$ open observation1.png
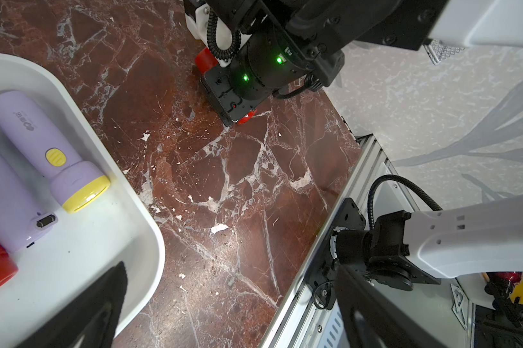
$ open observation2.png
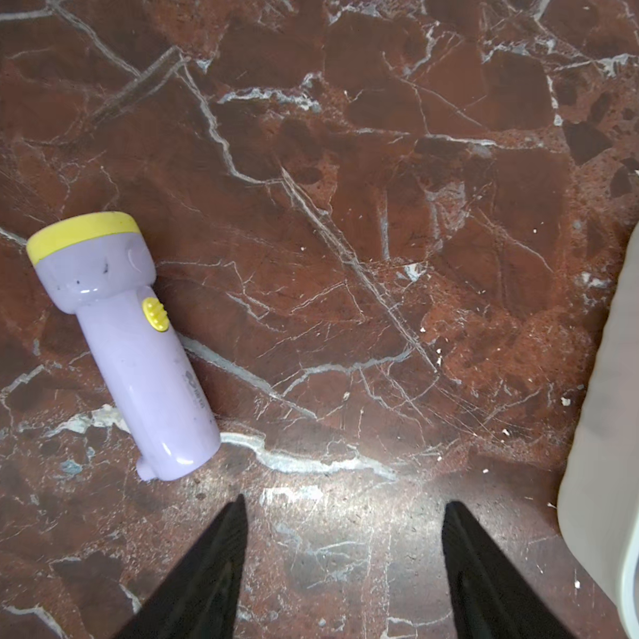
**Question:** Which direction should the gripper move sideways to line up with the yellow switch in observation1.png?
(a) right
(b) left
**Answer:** b

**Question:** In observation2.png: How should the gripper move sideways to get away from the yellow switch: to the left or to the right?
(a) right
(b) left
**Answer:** a

